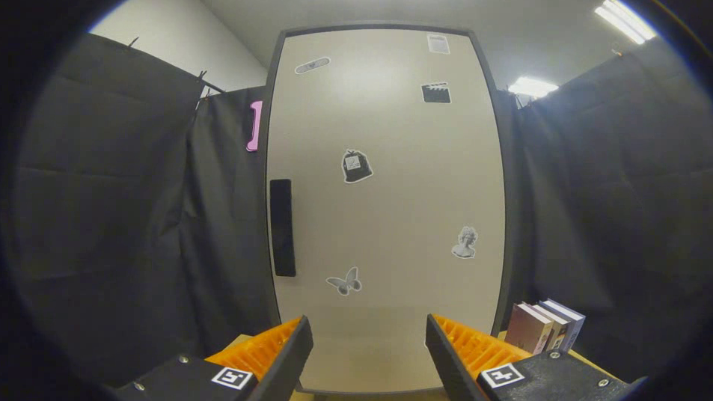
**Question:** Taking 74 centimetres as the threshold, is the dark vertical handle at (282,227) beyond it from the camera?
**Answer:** no

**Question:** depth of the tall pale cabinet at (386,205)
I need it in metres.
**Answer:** Along the camera's viewing axis, the tall pale cabinet at (386,205) is 0.308 metres out.

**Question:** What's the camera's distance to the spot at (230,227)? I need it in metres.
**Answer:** The spot at (230,227) sits 0.925 metres from the camera.

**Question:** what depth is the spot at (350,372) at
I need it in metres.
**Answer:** The spot at (350,372) lies at roughly 0.307 metres from the camera.

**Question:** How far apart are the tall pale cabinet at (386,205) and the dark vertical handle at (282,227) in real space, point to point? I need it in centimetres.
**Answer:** The Euclidean distance from the tall pale cabinet at (386,205) to the dark vertical handle at (282,227) measures 14.5 centimetres.

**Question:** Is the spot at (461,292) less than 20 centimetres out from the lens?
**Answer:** no

